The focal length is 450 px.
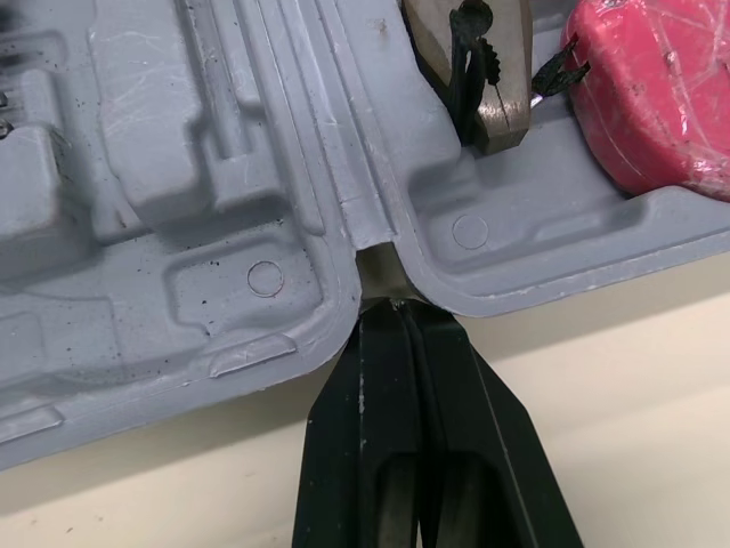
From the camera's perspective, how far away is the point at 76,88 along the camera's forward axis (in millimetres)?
100

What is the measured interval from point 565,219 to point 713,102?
0.04 metres

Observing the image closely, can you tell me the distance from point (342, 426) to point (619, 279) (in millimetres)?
60

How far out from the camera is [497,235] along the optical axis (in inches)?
3.90

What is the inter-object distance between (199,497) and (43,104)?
9.0 centimetres

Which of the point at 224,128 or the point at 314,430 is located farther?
the point at 224,128

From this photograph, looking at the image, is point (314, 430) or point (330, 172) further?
point (330, 172)

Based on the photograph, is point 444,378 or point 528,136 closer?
point 444,378

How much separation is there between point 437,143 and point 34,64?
9.3cm

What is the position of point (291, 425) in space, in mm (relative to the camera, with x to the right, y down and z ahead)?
(-16, 31, 96)

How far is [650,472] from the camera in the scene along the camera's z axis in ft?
0.32

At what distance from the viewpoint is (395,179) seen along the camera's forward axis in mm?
91

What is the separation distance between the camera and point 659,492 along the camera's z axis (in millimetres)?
96

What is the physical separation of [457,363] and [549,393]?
1.44 inches

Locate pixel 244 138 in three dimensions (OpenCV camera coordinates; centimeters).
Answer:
(-2.6, -3.1, 9.6)

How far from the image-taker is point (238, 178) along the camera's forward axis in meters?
0.09

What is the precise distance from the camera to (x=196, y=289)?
0.10 meters

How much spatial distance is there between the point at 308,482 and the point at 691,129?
0.10m

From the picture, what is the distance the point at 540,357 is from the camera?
9.8 centimetres

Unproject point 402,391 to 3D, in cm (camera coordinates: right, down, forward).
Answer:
(0.5, 1.7, 6.7)

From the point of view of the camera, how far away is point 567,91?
108mm
